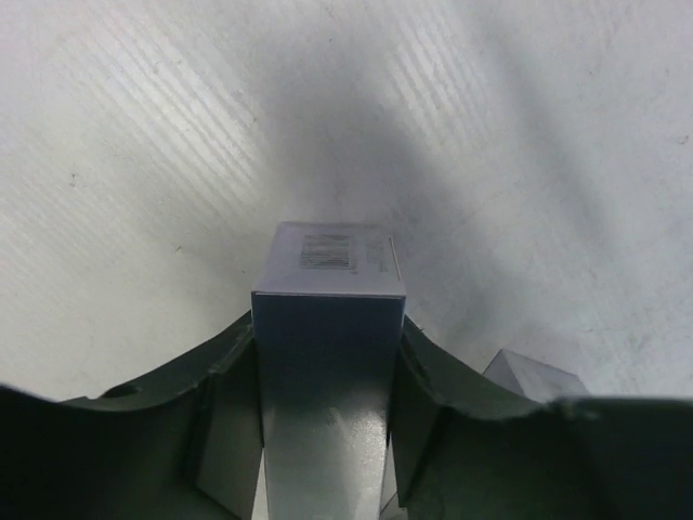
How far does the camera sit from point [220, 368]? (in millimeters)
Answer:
Depth: 87 mm.
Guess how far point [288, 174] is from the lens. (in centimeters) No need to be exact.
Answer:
Somewhere near 13 cm.
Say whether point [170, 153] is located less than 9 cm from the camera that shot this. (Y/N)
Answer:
N.
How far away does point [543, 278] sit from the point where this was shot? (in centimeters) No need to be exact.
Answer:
It's about 15 cm away.
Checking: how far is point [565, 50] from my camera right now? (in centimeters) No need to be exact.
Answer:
It's roughly 12 cm from the lens.
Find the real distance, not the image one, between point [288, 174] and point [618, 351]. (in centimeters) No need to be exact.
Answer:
roughly 14 cm
